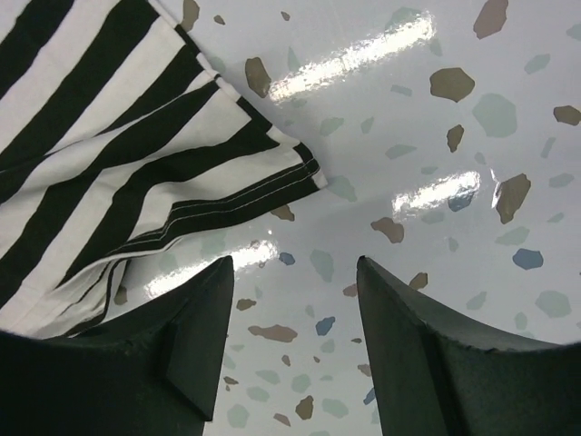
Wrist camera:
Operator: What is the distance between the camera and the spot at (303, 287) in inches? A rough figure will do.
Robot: 9
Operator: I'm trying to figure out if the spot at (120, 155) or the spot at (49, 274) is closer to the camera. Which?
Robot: spot at (120, 155)
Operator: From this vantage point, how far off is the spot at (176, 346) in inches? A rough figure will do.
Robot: 3
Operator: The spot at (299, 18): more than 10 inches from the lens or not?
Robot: Nope
